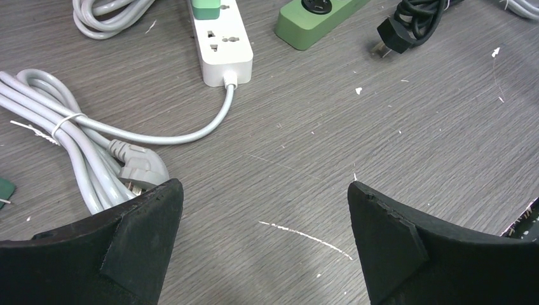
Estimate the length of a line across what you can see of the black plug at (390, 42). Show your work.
Physical size ≈ 4.0 cm
Opposite edges: (377, 28), (400, 53)
Size in pixels = √((400 − 377)² + (53 − 28)²) = 34 px
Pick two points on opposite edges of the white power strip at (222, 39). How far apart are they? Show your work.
Physical size ≈ 5.0 cm
Opposite edges: (197, 45), (246, 34)
Size in pixels = √((246 − 197)² + (45 − 34)²) = 50 px
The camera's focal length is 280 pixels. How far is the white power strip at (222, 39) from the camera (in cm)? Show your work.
Depth = focal length × physical size / size in pixels = 280 × 5.0 / 50 = 28.0 cm
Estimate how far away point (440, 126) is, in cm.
29.5
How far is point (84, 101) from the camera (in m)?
0.247
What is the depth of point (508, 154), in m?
0.291
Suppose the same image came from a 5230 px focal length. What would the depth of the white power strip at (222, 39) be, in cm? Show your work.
Depth = focal length × physical size / size in pixels = 5230 × 5.0 / 50 = 523.0 cm
